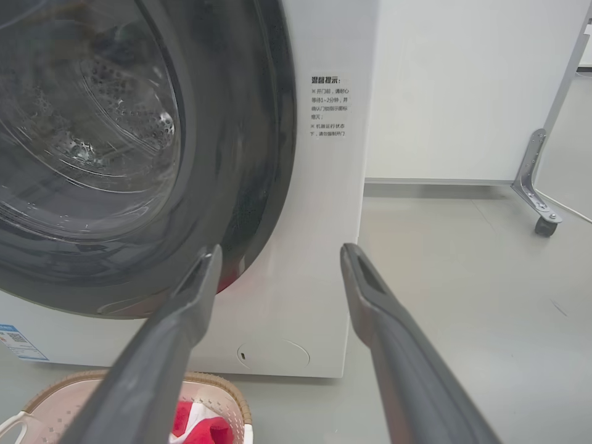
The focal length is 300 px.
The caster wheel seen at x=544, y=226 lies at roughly 880 mm from the camera.
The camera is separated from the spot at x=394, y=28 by 820 mm.
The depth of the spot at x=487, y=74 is 845 mm.
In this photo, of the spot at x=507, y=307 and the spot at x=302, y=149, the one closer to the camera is the spot at x=302, y=149.
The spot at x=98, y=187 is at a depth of 352 mm.
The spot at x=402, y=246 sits 887 mm from the camera.
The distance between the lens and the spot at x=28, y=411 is 343 mm.
